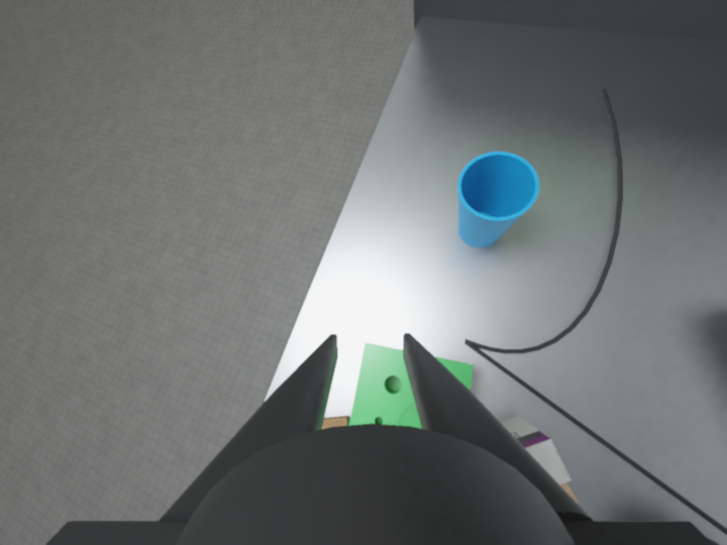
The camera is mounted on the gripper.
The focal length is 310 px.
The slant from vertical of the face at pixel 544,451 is 90°.
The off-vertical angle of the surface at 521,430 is 0°.
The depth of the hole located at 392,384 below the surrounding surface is 3.0 centimetres.
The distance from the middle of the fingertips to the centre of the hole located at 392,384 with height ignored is 3.7 centimetres.
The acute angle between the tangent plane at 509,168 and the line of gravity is 6°.
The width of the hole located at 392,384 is 1.8 centimetres.
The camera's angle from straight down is 18°.
